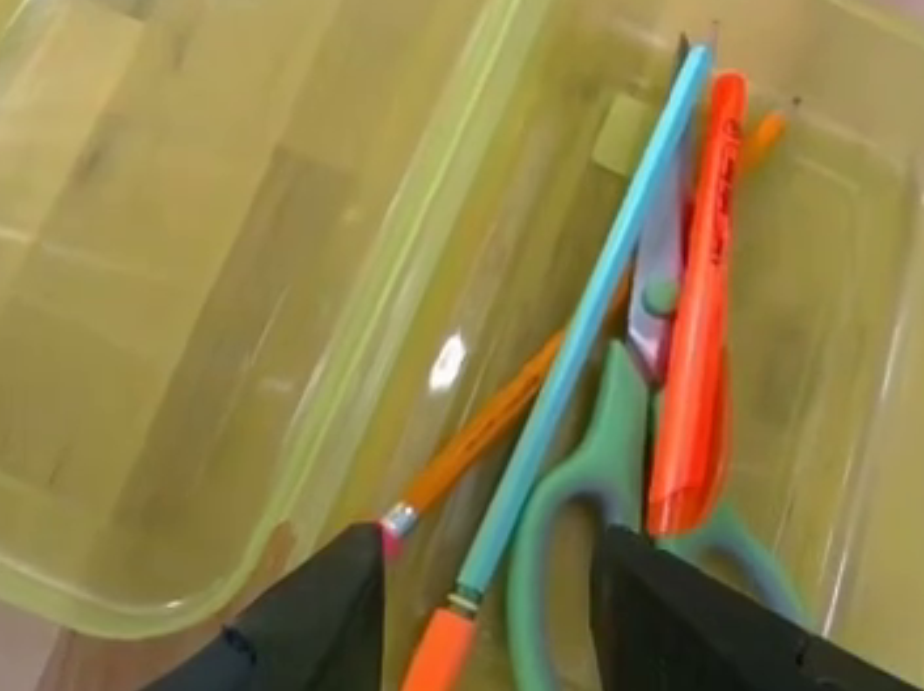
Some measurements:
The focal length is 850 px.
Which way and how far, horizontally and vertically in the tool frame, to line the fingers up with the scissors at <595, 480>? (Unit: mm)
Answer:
30 millimetres right, then 27 millimetres down
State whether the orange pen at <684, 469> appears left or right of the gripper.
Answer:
Right
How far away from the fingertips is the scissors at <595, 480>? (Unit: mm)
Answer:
98 millimetres
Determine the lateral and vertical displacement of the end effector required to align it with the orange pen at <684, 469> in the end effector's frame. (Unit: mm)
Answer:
48 millimetres right, then 21 millimetres down
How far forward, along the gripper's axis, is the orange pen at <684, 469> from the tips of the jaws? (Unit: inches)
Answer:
3.2 inches
